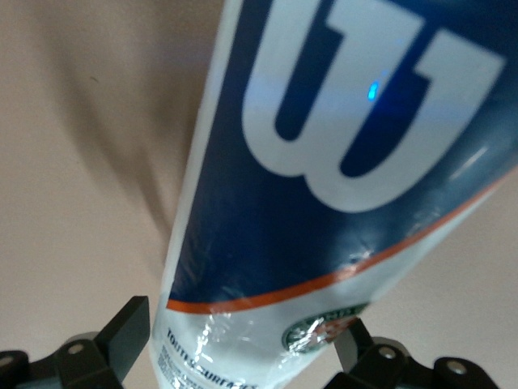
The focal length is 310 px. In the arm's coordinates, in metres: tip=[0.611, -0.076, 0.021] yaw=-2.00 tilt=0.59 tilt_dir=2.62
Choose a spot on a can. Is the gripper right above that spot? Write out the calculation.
Can: pixel (357, 127)
Spot straight below the gripper: (246, 270)
Offset right in the image ≈ 0.045 m
Offset up in the image ≈ 0.101 m
Image right, in the arm's axes = (cos(yaw), sin(yaw)) = (cos(-2.00), sin(-2.00)) = (-0.416, -0.909)
Image up, in the arm's axes = (-sin(yaw), cos(yaw)) = (0.909, -0.416)
Move = offset right × image right + offset up × image up = 0.045 × (-0.416, -0.909) + 0.101 × (0.909, -0.416) = (0.073, -0.083) m
Goal = tip + move = (0.611, -0.076) + (0.073, -0.083) = (0.684, -0.159) m
Distance to move = √(0.073² + (-0.083)²) = 0.111 m
Lined up (within 0.02 m)? 0.111 ≥ 0.02, so no
